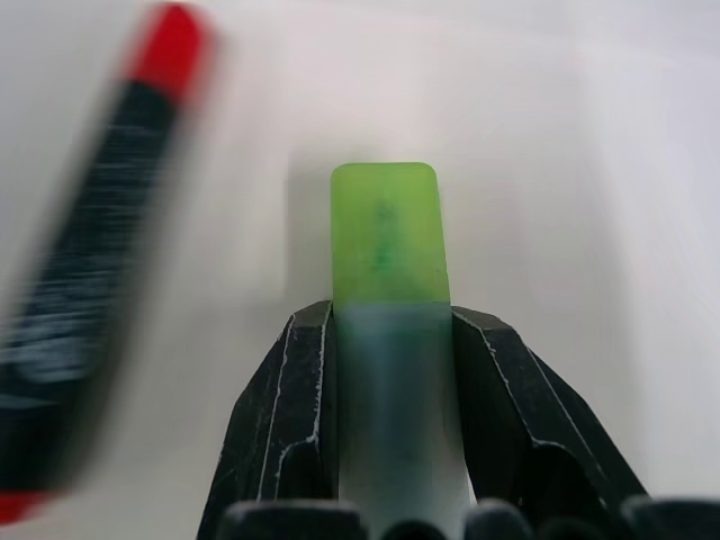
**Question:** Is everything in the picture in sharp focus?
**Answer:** No, parts are blurry

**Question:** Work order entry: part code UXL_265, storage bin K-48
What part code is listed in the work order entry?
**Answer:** UXL_265

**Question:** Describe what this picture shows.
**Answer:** A black gripper holds an object with a translucent green end and a pale lower part, with a blurry black and red marker-like object lying to the left on a white surface.

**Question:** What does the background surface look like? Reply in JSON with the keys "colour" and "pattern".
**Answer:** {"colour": "white", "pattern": "plain"}

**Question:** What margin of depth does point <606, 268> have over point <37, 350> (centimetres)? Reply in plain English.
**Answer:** Point <606, 268> sits 4.1 cm further back.

